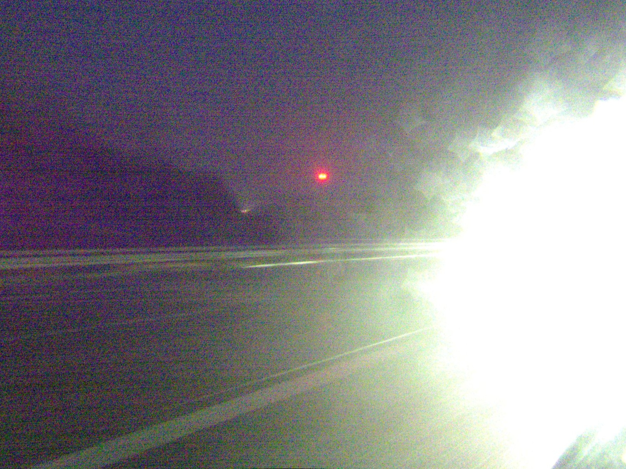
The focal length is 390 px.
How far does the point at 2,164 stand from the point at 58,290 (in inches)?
439

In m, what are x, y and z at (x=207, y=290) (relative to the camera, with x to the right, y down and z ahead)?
(-2.67, 1.38, 9.67)

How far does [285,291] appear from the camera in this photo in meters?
9.85

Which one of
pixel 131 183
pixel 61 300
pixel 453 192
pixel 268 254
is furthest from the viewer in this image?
pixel 453 192

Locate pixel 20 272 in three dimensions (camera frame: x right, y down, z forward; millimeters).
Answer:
(-9169, 1165, 11620)

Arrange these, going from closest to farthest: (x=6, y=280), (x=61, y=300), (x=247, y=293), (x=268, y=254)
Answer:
(x=61, y=300) < (x=247, y=293) < (x=6, y=280) < (x=268, y=254)

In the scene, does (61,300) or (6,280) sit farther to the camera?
(6,280)

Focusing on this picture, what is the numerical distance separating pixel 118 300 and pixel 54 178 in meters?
16.9

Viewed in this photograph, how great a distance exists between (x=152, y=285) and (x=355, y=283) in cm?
585

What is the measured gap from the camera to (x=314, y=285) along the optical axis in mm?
10864

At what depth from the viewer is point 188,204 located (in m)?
23.1

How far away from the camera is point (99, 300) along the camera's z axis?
26.3ft

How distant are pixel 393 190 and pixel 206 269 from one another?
37571 millimetres

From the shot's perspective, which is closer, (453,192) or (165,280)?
(165,280)

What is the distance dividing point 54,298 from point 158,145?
45.6ft

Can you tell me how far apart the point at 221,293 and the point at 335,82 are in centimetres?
873

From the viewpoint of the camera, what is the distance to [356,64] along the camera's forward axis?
1.07m

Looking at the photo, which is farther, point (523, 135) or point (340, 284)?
point (340, 284)

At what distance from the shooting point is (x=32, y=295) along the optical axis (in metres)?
8.45

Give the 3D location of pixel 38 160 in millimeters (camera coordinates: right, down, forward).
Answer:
(-13309, -3449, 18016)

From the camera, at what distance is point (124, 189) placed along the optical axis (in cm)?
2119

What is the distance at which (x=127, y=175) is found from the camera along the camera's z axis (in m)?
21.1

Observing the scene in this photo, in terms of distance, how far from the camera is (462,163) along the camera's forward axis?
245 cm
